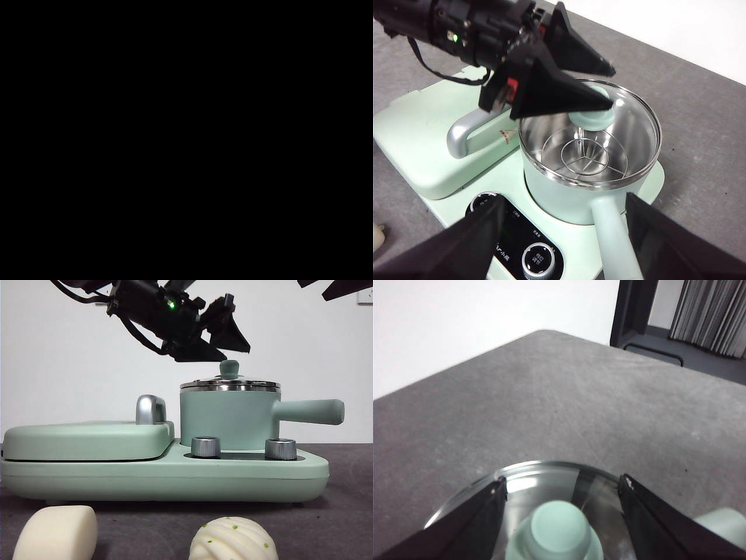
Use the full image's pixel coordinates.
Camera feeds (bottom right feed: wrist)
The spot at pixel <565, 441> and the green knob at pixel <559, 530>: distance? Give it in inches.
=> 12.7in
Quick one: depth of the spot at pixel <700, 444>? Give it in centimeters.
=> 46.2cm
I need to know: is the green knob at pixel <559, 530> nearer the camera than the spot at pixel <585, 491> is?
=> Yes
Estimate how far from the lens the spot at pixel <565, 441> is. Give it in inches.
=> 17.4in
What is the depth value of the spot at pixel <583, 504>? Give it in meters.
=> 0.201m
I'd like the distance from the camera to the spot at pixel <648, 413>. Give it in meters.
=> 0.525m
